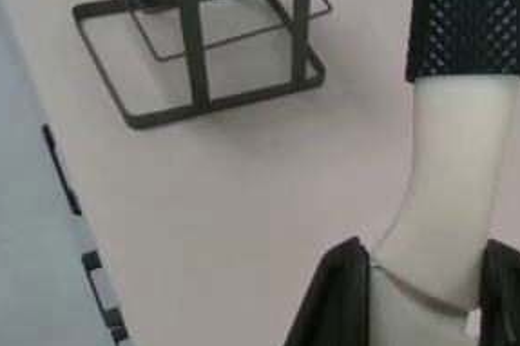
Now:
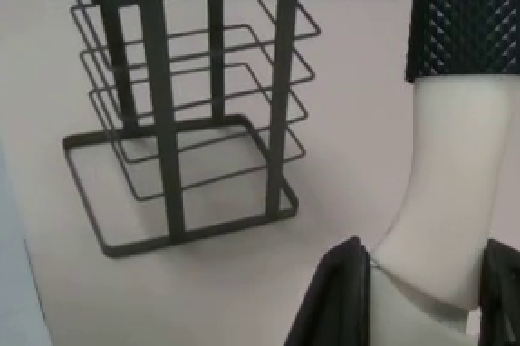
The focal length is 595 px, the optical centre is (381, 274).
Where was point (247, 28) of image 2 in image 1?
out of view
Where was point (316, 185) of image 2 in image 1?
[343, 55]
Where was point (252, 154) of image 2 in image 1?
[273, 21]
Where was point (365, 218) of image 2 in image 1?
[394, 93]
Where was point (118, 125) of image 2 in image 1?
out of view
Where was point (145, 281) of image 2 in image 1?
[173, 152]
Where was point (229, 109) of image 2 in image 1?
out of view
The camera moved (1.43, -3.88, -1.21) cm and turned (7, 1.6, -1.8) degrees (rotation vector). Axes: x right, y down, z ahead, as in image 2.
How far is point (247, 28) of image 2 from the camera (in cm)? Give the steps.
Match in image 1: out of view, so can't triangulate
Estimated depth ≈ 55.1 cm
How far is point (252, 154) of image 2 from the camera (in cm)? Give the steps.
Match in image 1: (273, 21)
Lens distortion: small
Without the rotation = (273, 21) rotated by (-7, -1.6, 1.8) degrees = (267, 99)
Parallax in y = 99 − 154 = -55 px
Pixels from centre = 99 − 274 = -175 px
Depth = (focal length × move down − pixels from centre × move ahead) / parallax = (595 × (-3.88) − (-175) × (-1.21)) / (-55) = (-2308.6 − 211.75) / (-55) = -2520.35 / (-55) = 45.8 cm
